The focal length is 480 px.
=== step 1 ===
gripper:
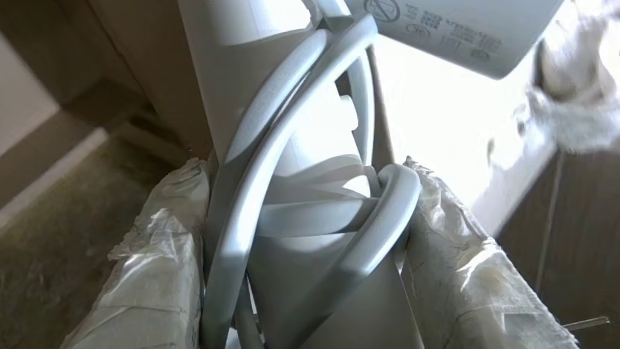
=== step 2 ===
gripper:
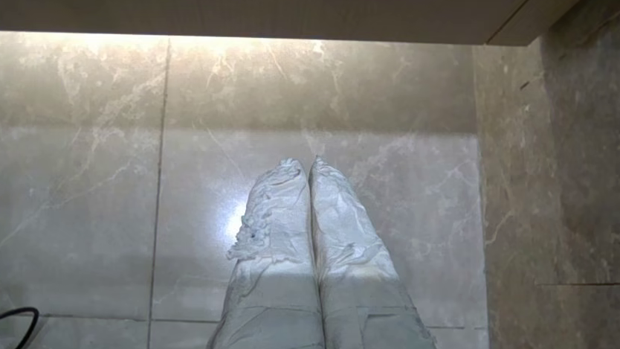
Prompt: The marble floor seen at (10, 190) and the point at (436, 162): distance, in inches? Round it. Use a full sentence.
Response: Going straight from the marble floor seen at (10, 190) to the point at (436, 162) covers 28in.

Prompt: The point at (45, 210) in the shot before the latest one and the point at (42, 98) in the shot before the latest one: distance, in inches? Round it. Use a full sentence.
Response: In the real scene, the point at (45, 210) in the shot before the latest one and the point at (42, 98) in the shot before the latest one are separated by 7in, point to point.

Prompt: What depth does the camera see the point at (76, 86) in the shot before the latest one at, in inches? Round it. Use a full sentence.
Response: Measured from the camera, the point at (76, 86) in the shot before the latest one is 27in away.

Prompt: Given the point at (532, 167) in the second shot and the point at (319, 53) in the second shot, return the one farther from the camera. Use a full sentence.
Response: Ranking the point at (532, 167) in the second shot and the point at (319, 53) in the second shot by depth, the farther comes out as the point at (319, 53) in the second shot.

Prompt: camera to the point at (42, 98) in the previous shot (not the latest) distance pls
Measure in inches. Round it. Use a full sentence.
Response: The point at (42, 98) in the previous shot (not the latest) appears at a camera distance of 25in.

